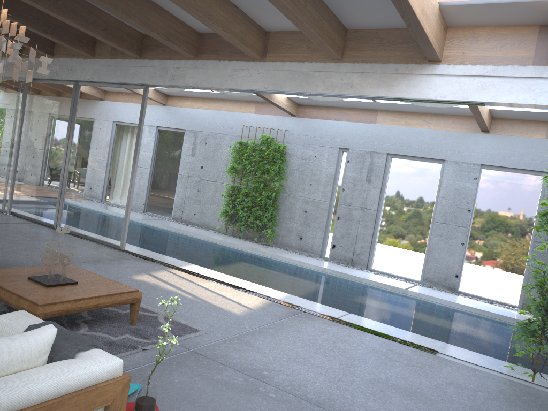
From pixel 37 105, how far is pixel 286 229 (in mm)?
5782

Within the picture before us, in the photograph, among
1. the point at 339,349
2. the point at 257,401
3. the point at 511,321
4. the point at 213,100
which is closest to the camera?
the point at 257,401

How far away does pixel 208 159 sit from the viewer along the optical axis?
12304 mm

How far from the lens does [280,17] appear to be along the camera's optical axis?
19.0 ft

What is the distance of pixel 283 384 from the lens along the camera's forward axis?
3.75 meters

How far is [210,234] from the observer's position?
37.6 feet

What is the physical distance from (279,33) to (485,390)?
477cm

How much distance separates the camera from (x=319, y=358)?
4.45 metres

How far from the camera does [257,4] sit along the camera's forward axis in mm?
5577

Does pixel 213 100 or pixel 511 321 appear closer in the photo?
pixel 511 321

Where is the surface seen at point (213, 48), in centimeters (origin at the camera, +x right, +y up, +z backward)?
(-87, 225, -682)

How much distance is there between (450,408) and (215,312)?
259cm

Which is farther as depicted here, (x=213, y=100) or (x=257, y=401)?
(x=213, y=100)

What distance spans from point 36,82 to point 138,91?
2.89m

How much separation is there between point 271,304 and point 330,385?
2.26m

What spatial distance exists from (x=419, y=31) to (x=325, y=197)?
20.3ft

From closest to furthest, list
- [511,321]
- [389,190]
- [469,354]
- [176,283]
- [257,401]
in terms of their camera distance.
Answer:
[257,401]
[469,354]
[176,283]
[511,321]
[389,190]

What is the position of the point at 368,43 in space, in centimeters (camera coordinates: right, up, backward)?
(112, 191, -559)

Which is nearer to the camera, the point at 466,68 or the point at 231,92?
the point at 466,68

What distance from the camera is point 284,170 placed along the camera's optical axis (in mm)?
10804

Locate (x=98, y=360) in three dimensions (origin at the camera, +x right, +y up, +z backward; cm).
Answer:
(-90, -80, -244)

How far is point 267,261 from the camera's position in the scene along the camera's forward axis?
9.48 m

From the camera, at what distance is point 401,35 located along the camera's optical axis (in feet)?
17.7
